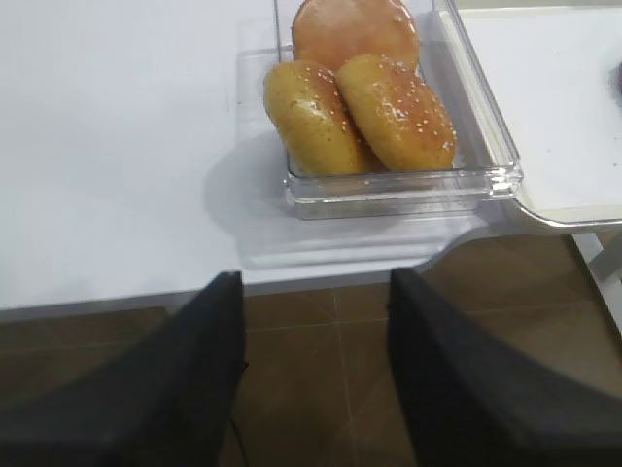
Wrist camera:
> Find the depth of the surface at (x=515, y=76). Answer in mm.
386 millimetres
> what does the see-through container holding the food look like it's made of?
clear plastic
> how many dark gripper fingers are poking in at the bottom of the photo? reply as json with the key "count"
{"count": 2}
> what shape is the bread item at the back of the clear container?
round
